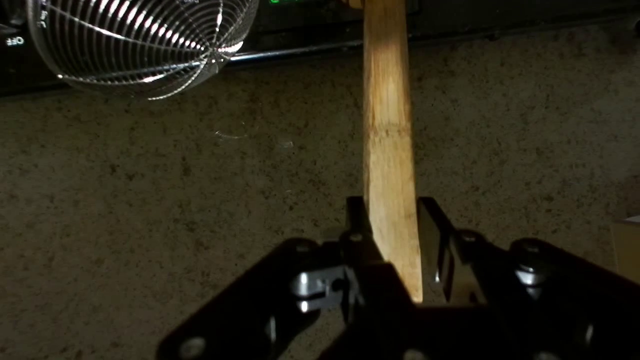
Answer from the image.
the spot at pixel [609, 195] depth estimate (meters): 0.501
the spot at pixel [100, 67] distance from lens (meters): 0.308
point-to-point distance the spot at pixel [570, 21]–the wooden spoon located at [388, 100] (meters): 0.333
measured distance the spot at pixel [515, 95] to the spot at pixel [497, 163] (meters): 0.092
